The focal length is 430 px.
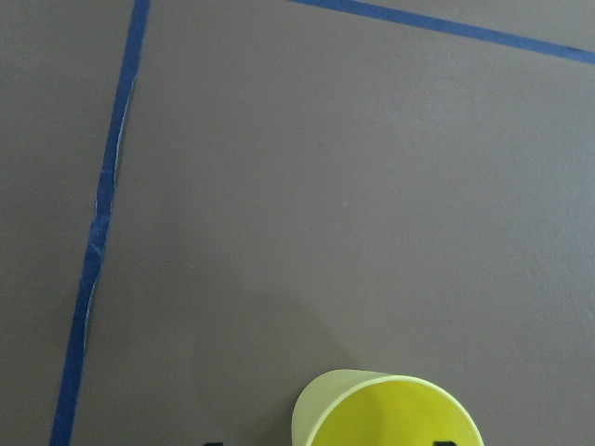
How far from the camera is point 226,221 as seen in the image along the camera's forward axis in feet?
0.75

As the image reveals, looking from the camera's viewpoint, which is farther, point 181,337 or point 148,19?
point 148,19

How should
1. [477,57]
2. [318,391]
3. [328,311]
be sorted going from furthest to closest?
[477,57] > [328,311] > [318,391]

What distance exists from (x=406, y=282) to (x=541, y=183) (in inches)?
4.12

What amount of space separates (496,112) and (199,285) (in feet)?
0.66

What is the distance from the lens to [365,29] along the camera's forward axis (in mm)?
259

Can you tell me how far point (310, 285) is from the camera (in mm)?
229

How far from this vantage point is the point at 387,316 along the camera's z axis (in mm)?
232

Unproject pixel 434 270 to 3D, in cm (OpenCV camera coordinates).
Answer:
(7.6, 2.5, 24.0)

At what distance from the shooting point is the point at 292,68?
24.8 cm

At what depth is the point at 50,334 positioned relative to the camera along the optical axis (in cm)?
21.0

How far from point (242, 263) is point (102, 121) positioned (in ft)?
0.35

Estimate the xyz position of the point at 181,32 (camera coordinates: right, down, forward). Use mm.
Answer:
(-65, -109, 242)

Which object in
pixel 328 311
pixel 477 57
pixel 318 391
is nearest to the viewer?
pixel 318 391

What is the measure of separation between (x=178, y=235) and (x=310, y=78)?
11.6cm

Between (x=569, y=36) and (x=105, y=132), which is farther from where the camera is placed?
(x=569, y=36)

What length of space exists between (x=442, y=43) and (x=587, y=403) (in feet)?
0.74

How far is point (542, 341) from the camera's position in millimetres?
242

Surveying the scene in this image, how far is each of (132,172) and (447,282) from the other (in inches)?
7.10

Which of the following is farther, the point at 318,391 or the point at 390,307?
the point at 390,307

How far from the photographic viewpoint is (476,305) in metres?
0.24

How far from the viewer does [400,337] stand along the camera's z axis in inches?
9.11

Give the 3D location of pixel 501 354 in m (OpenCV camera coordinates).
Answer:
(0.112, 0.071, 0.238)
